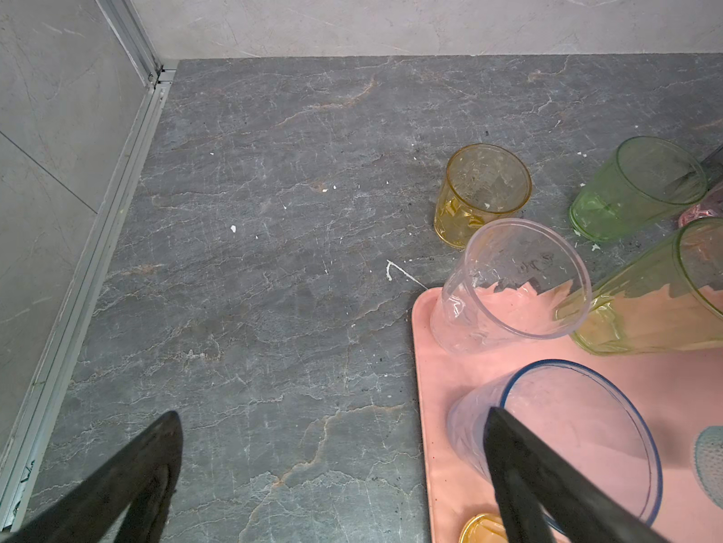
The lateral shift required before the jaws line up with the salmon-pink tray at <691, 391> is 35.9 cm to the right.
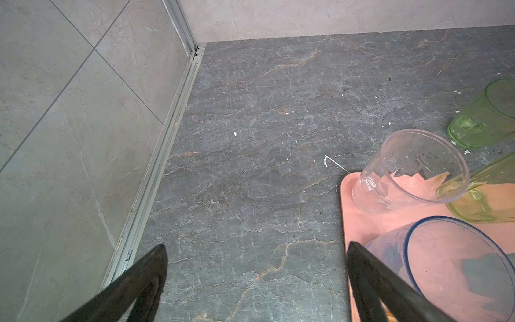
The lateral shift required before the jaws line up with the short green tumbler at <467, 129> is 37.4 cm to the right.
